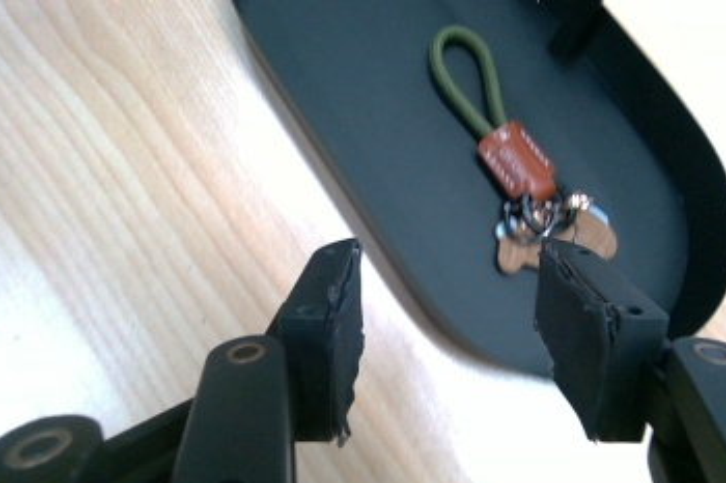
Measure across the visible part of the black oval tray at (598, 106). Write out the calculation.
Actual span ≈ 15.5 cm
Edges: (369, 230), (640, 53)
Apparent span = √((640 − 369)² + (230 − 53)²) = 324 px
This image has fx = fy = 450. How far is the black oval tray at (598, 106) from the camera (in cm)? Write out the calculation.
Depth = focal length × actual span ÷ apparent span = 450 × 15.5 ÷ 324 = 21.5 cm
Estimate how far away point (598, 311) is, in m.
0.074
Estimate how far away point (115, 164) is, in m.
0.205
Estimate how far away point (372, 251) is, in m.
0.208
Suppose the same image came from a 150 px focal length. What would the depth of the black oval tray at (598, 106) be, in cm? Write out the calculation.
Depth = focal length × actual span ÷ apparent span = 150 × 15.5 ÷ 324 = 7.2 cm
